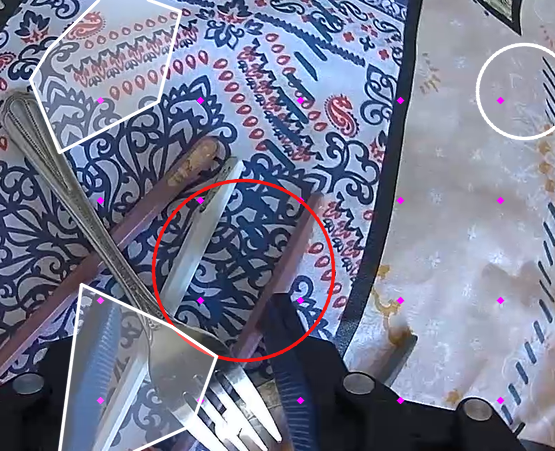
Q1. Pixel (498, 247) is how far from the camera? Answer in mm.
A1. 167 mm.

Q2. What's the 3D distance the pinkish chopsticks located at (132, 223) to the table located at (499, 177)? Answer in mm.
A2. 161 mm.

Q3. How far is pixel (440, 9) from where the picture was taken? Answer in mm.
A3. 179 mm.

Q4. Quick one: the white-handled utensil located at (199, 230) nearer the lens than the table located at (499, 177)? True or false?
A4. True.

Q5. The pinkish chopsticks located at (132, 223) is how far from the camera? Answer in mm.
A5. 132 mm.

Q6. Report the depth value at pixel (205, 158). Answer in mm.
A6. 141 mm.

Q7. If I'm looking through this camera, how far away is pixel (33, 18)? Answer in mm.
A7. 134 mm.

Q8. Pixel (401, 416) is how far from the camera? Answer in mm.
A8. 73 mm.

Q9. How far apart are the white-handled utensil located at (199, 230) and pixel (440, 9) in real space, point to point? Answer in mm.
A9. 164 mm.

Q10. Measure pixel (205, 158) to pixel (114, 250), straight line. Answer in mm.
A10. 45 mm.

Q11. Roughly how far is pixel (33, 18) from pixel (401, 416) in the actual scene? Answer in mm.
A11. 187 mm.

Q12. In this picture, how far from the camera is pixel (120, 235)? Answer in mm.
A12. 130 mm.

